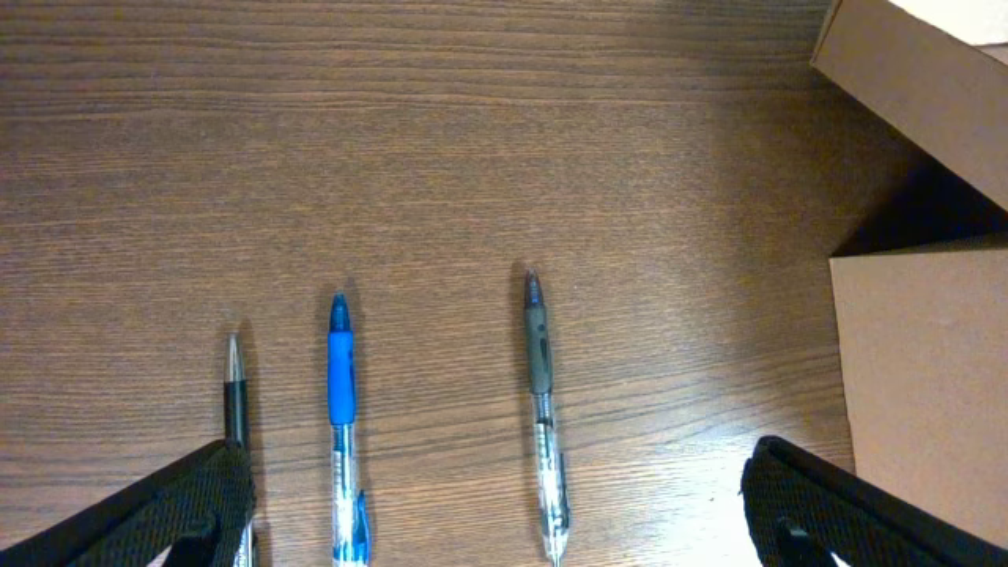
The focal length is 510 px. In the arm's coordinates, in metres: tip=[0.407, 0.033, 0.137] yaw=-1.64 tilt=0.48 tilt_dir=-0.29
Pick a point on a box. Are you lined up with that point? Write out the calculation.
Box: pixel (911, 54)
Going straight down, the gripper lands at: (468, 358)
Error right in the picture ≈ 0.170 m
Error up in the picture ≈ 0.127 m
Picture right, in the arm's axes = (cos(yaw), sin(yaw)) = (cos(-1.64), sin(-1.64)) = (-0.069, -0.998)
Picture up, in the arm's axes = (-sin(yaw), cos(yaw)) = (0.998, -0.069)
Move = error right * picture right + error up * picture up = 0.170 * (-0.069, -0.998) + 0.127 * (0.998, -0.069) = (0.115, -0.178) m
New position = tip + move = (0.407, 0.033) + (0.115, -0.178) = (0.522, -0.145) m
Distance to move = sqrt(0.115^2 + (-0.178)^2) = 0.212 m
Lined up (within 0.02 m)? 0.212 >= 0.02, so no
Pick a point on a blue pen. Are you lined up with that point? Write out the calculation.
Blue pen: pixel (352, 537)
Going straight down, the gripper lands at: (468, 358)
Error right in the picture ≈ -0.053 m
Error up in the picture ≈ -0.080 m
Picture right, in the arm's axes = (cos(yaw), sin(yaw)) = (cos(-1.64), sin(-1.64)) = (-0.069, -0.998)
Picture up, in the arm's axes = (-sin(yaw), cos(yaw)) = (0.998, -0.069)
Move = error right * picture right + error up * picture up = -0.053 * (-0.069, -0.998) + (-0.080) * (0.998, -0.069) = (-0.076, 0.058) m
New position = tip + move = (0.407, 0.033) + (-0.076, 0.058) = (0.331, 0.091) m
Distance to move = sqrt((-0.076)^2 + 0.058^2) = 0.096 m
Lined up (within 0.02 m)? 0.096 >= 0.02, so no
